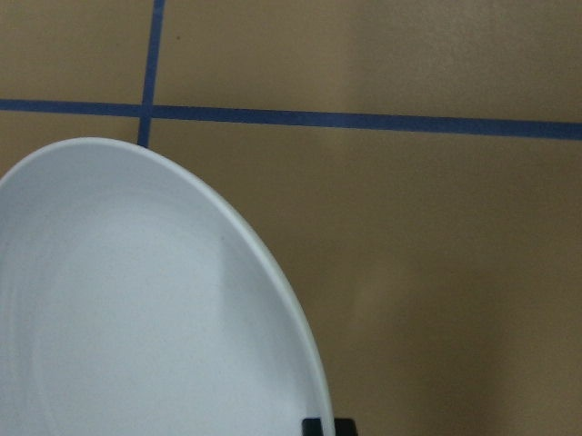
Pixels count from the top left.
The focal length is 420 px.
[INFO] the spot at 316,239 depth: 28.8 centimeters
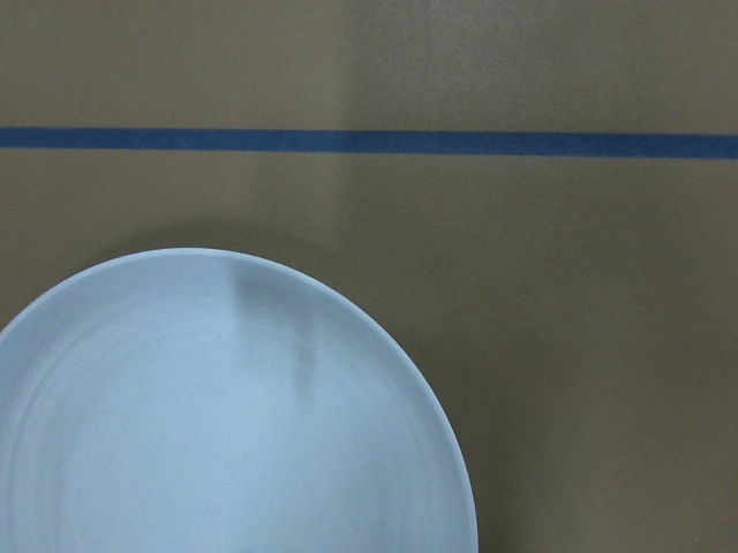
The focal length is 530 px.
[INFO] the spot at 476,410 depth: 22.6 centimeters
